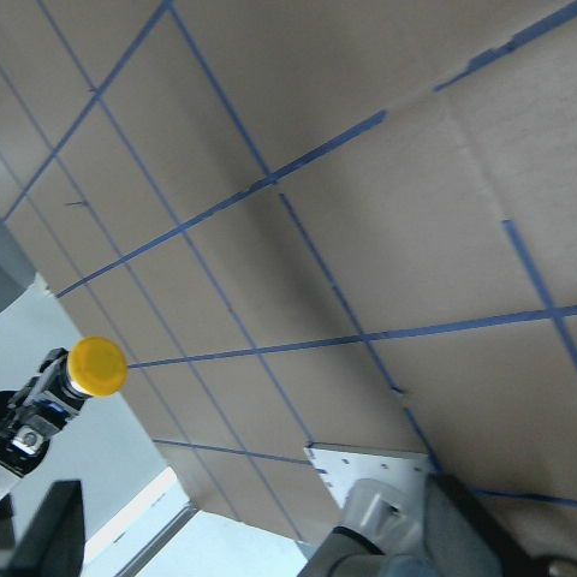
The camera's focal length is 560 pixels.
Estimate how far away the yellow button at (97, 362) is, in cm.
46.5
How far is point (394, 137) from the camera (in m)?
0.545
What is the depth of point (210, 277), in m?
0.907
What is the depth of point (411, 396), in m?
0.730
